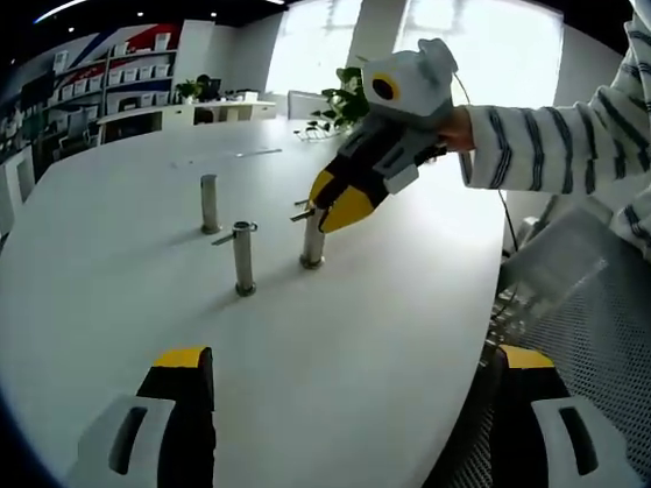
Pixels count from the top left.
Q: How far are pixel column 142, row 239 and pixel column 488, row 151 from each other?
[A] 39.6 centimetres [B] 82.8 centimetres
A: A
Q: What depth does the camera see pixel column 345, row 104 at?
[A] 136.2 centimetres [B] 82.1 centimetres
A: B
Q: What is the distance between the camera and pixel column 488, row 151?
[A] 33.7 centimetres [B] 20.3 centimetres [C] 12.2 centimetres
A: B
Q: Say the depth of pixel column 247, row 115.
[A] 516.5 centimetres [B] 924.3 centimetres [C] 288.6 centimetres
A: C
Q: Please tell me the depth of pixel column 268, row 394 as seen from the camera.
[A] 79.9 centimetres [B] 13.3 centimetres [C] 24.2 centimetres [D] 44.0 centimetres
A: B
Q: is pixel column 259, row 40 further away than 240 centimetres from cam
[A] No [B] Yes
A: B
